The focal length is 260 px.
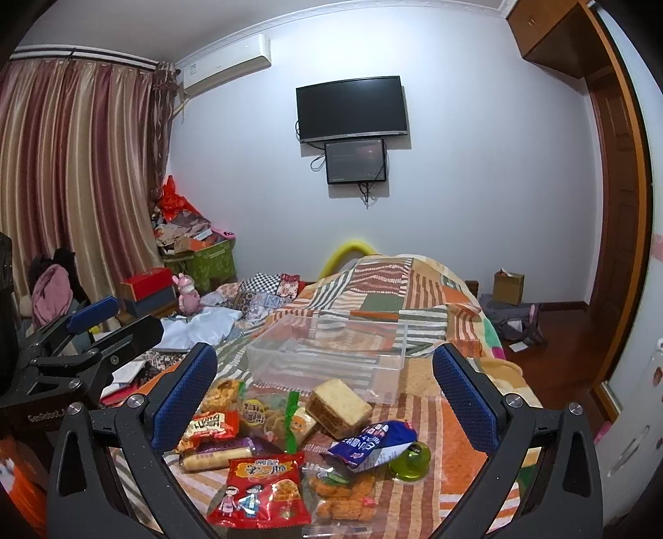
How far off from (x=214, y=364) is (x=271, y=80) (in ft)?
6.93

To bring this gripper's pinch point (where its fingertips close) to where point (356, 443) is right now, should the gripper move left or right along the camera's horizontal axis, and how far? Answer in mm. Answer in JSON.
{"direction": "right", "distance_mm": 35}

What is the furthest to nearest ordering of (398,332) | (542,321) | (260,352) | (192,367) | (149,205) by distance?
1. (149,205)
2. (542,321)
3. (398,332)
4. (260,352)
5. (192,367)

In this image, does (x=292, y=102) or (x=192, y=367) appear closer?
(x=192, y=367)

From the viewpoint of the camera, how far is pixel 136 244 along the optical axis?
5.031ft

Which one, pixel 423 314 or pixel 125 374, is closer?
pixel 423 314

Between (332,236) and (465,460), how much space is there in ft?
5.50

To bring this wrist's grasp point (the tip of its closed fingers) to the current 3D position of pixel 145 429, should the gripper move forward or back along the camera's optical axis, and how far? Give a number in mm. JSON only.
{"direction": "back", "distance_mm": 75}

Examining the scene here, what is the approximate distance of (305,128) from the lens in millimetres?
1537

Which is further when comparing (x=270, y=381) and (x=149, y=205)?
(x=149, y=205)

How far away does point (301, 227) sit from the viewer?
184.7 cm

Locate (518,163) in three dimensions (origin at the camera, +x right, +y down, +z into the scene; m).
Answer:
(1.347, -0.771, 1.271)

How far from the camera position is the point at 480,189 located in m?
1.43

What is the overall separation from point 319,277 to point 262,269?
19.17 inches

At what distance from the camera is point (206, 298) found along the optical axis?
1.26 meters

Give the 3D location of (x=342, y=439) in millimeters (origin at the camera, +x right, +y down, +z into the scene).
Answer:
(24, 214, 285)

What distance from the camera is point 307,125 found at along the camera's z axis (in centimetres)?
152.6

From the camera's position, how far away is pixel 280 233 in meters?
1.90

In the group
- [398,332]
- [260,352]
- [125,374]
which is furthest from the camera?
[125,374]

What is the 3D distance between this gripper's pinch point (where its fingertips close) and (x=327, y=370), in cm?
25.7

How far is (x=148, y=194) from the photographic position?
1.77 metres

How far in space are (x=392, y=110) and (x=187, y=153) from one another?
175.1cm

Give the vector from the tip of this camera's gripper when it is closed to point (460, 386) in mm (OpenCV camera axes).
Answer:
(52, 6, -47)

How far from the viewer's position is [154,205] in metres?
1.83

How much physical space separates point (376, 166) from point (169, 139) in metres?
1.91

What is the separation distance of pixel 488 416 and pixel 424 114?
1.82m

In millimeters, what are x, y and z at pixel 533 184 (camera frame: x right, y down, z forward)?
(1487, -641, 1278)
